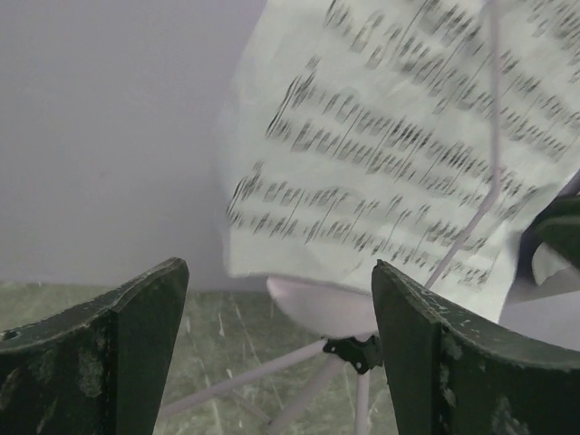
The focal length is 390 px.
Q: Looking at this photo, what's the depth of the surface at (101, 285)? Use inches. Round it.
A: 26
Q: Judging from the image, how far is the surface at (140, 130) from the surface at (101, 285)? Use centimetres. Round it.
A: 29
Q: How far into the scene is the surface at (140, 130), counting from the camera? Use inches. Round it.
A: 20
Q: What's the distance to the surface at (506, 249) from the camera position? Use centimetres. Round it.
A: 24
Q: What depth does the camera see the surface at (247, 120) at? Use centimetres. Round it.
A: 14
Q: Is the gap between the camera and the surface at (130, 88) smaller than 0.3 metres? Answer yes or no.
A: no
